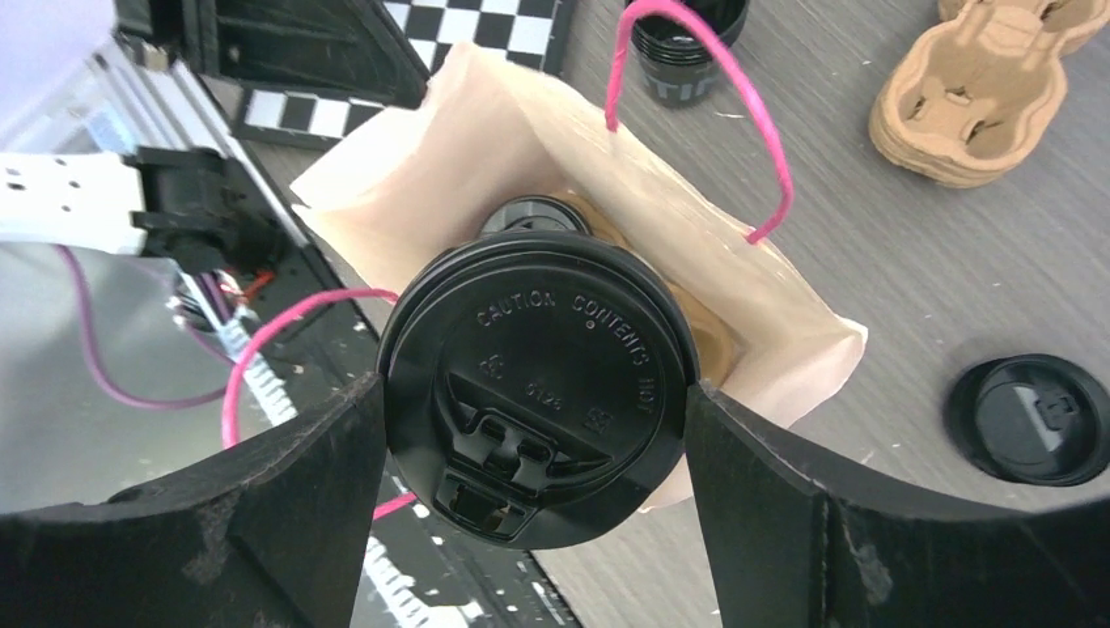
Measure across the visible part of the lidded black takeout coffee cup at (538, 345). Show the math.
Physical size ≈ 8.5 cm
Endpoints: (538, 230), (538, 548)
Apparent size = 548 - 230 = 318 px
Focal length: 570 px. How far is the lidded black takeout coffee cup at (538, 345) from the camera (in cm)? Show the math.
Depth = focal length * physical size / apparent size = 570 * 8.5 / 318 = 15.2 cm
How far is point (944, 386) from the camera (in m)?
0.447
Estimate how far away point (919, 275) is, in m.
0.460
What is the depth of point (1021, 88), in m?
0.414
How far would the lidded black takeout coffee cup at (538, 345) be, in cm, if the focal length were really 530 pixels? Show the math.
Depth = focal length * physical size / apparent size = 530 * 8.5 / 318 = 14.2 cm
